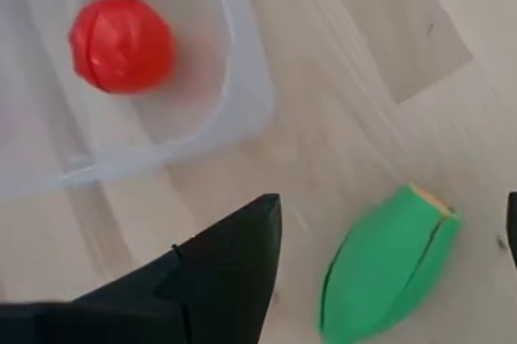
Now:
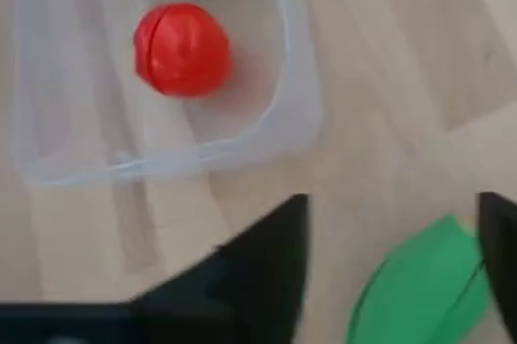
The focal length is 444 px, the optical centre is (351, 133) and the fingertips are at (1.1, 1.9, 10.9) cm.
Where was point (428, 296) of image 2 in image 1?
[391, 263]
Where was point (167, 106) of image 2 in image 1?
[114, 104]
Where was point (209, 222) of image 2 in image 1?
[173, 213]
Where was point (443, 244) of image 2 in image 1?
[403, 213]
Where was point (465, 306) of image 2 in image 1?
[424, 268]
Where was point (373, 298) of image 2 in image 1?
[340, 269]
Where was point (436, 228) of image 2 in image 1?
[395, 198]
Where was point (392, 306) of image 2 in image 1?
[358, 276]
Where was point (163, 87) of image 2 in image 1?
[108, 85]
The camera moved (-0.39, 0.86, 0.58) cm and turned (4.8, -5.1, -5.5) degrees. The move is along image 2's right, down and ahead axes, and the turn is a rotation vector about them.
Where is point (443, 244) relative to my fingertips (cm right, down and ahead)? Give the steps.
Same point in image 1: (403, 213)
Lens distortion: small
With the camera's turn undone = (403, 213) rotated by (-4.8, 5.1, 5.5) degrees = (435, 260)
Parallax in y = 260 - 244 = 16 px
Pixels from centre = 260 - 133 = 127 px
Depth = (focal length * move down - pixels from centre * move ahead) / parallax = (444 * 0.86 - 127 * 0.58) / 16 = (381.84 - 73.66) / 16 = 308.18 / 16 = 19.3 cm
Right of the camera = (x - centre x) * depth / focal length = (443 - 351) * 19.3 / 444 = 4.0 cm
Down from the camera = (y - centre y) * depth / focal length = (244 - 133) * 19.3 / 444 = 4.8 cm
From the fingertips = (right, down, depth) - fingertips = (4.0, 4.8, 19.3) - (1.1, 1.9, 10.9) = (2.9, 2.9, 8.4) cm
Between the fingers? no
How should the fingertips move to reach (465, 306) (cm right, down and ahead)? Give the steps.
Same point in image 1: (424, 268)
Lens distortion: small, but there's too little parallax to triangulate reliably
Depth: about 18.7 cm
Right of the camera = (x - centre x) * depth / focal length = (465 - 351) * 18.7 / 444 = 4.8 cm
Down from the camera = (y - centre y) * depth / focal length = (306 - 133) * 18.7 / 444 = 7.3 cm
From the fingertips = (right, down, depth) - fingertips = (4.8, 7.3, 18.7) - (1.1, 1.9, 10.9) = (3.7, 5.4, 7.8) cm
Between the fingers? no
